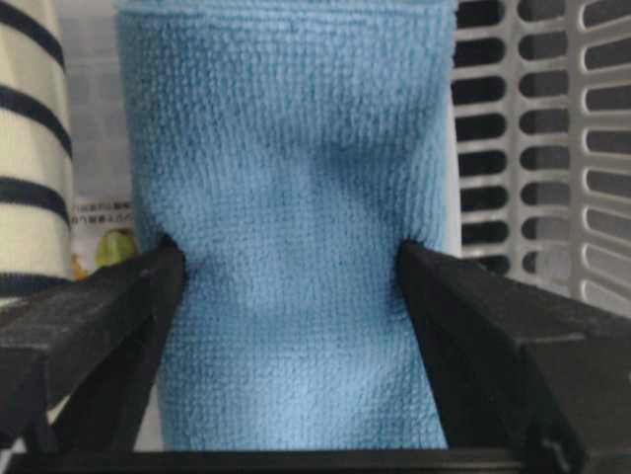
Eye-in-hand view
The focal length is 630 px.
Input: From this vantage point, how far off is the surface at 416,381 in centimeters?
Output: About 16.3 centimetres from the camera.
